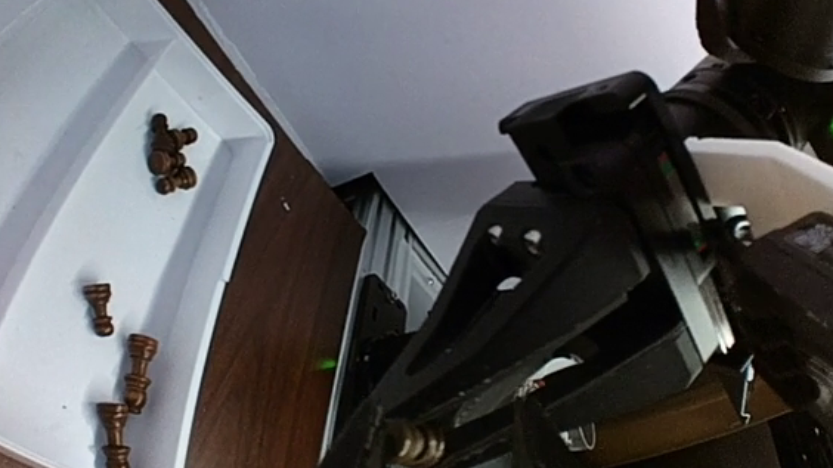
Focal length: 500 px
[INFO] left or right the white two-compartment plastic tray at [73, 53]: Left
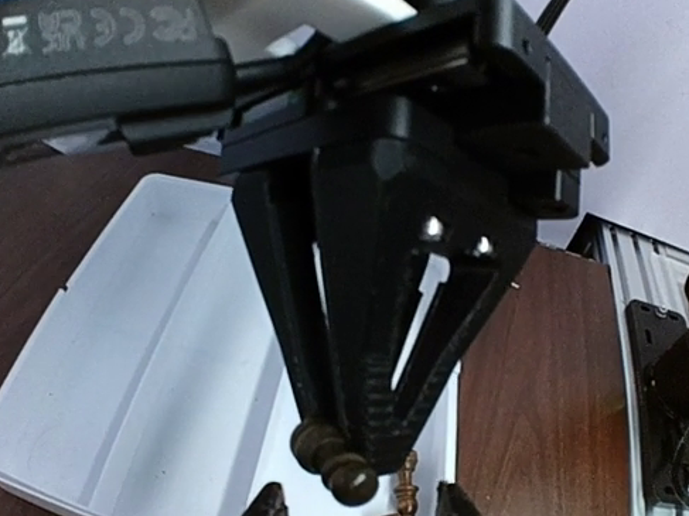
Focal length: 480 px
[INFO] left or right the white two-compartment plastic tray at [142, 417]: Left
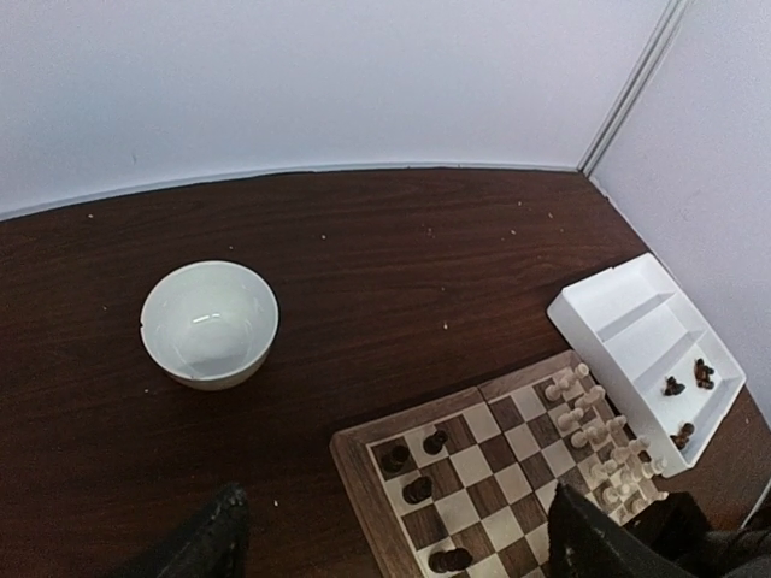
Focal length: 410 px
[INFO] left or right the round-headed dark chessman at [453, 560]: Right
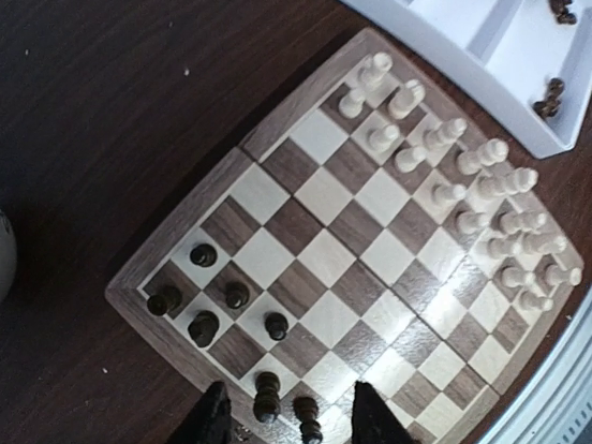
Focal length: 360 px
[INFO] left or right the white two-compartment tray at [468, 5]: Right
